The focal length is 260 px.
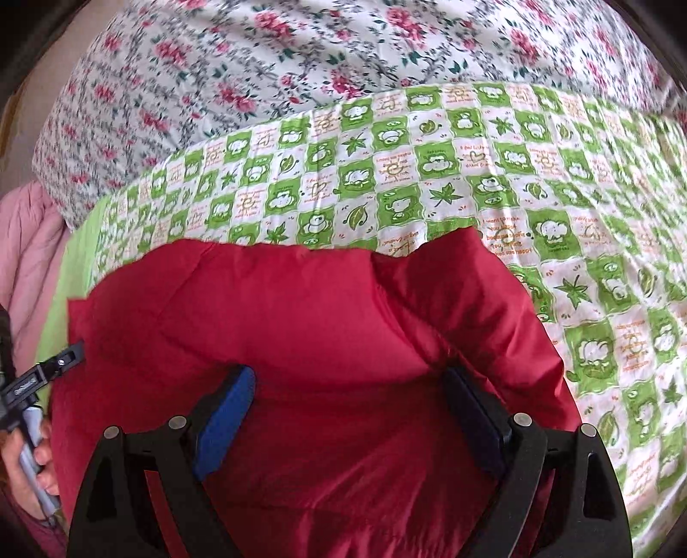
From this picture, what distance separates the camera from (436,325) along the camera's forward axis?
10.4 centimetres

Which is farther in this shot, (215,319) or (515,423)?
(215,319)

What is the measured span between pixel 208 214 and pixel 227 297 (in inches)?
8.76

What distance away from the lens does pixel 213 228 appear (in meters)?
0.27

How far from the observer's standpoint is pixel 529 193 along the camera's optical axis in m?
0.17

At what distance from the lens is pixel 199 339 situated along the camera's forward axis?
11.0 cm

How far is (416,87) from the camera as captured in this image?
23.2cm

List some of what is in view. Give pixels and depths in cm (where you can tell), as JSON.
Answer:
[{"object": "floral sheet", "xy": [258, 56]}, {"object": "green-and-white checked quilt", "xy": [451, 172], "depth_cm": 20.5}]

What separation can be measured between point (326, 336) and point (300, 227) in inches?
6.55

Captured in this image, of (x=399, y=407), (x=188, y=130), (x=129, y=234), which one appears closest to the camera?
(x=399, y=407)

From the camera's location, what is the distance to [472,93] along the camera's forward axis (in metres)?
0.21

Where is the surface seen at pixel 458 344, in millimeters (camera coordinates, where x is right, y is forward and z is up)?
(46, 101, -21)

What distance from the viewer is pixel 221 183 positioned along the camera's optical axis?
0.28 meters

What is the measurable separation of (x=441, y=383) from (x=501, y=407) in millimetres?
35

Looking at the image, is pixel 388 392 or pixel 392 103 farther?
pixel 392 103

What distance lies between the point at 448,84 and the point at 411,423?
1.095ft

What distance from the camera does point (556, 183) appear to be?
0.17 meters

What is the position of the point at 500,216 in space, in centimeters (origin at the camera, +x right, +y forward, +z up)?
(11.4, 16.9, 5.8)
